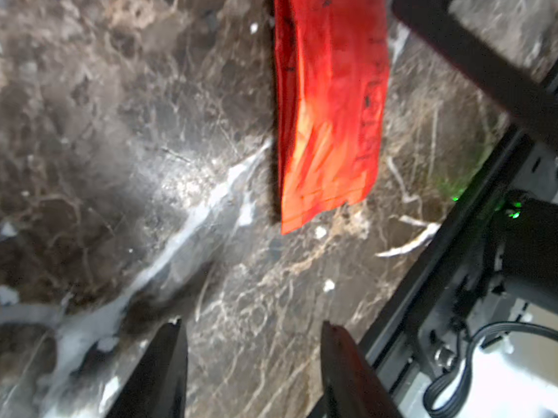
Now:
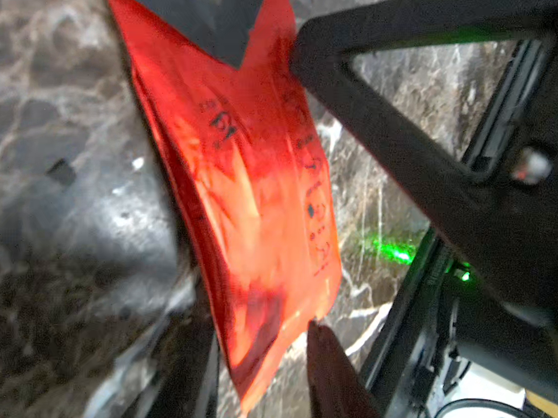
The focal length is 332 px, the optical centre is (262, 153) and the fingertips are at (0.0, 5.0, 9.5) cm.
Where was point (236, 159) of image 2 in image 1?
[326, 25]
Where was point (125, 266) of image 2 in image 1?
[239, 102]
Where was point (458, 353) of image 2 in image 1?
[504, 288]
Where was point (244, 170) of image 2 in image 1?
[329, 36]
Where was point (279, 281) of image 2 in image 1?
[332, 142]
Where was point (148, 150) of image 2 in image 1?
[261, 19]
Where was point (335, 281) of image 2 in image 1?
[372, 178]
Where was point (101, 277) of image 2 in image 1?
[225, 103]
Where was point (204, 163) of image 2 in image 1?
[305, 17]
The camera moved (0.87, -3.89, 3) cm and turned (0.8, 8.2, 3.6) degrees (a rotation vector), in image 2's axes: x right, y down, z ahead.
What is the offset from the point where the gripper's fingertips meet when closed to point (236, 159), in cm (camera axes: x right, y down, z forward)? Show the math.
In image 1: (326, 25)
Lens distortion: small, but non-square pixels can throw off triangulation
Estimated depth ≈ 8.4 cm
Right of the camera = (x − centre x) × depth / focal length = (236 − 262) × 8.4 / 332 = -0.7 cm
Down from the camera = (y − centre y) × depth / focal length = (159 − 153) × 8.4 / 332 = 0.2 cm
Offset = (right, down, depth) − fingertips = (-0.7, 0.2, 8.4) − (0.0, 5.0, 9.5) = (-0.7, -4.8, -1.1) cm
If I closed now, would that point be between the fingertips? no
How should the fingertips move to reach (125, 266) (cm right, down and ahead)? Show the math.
In image 1: (239, 102)
Lens distortion: small
With the camera's turn undone = (239, 102) rotated by (-0.8, -8.2, -3.6) degrees = (187, 109)
Parallax in y = 109 − 266 = -157 px
Pixels from centre = 109 − 153 = -44 px
Depth = (focal length × move down − pixels from centre × move ahead) / parallax = (332 × (-3.89) − (-44) × 3) / (-157) = (-1291.48 − (-132)) / (-157) = -1159.48 / (-157) = 7.4 cm
Right of the camera = (x − centre x) × depth / focal length = (125 − 262) × 7.4 / 332 = -3.1 cm
Down from the camera = (y − centre y) × depth / focal length = (266 − 153) × 7.4 / 332 = 2.5 cm
Offset = (right, down, depth) − fingertips = (-3.1, 2.5, 7.4) − (0.0, 5.0, 9.5) = (-3.1, -2.5, -2.1) cm
If I closed now, would that point be between the fingertips? no
